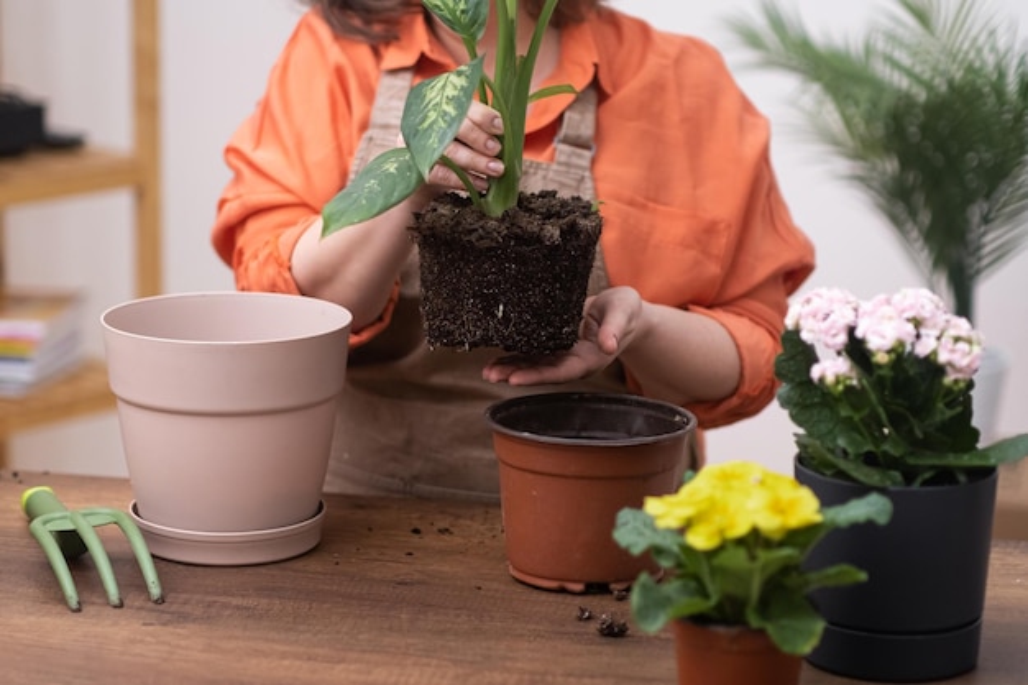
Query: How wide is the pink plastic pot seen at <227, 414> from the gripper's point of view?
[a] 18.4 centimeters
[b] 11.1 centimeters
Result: [a]
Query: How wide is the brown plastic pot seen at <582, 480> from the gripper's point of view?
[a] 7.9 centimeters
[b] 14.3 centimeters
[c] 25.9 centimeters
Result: [b]
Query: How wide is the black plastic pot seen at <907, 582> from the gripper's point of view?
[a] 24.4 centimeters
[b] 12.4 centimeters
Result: [b]
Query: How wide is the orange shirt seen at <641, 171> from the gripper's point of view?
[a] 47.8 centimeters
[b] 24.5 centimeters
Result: [a]
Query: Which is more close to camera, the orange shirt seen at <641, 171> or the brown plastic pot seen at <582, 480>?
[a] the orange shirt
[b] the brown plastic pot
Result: [b]
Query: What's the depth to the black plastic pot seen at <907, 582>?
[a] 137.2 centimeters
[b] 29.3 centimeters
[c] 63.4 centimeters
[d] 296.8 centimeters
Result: [a]
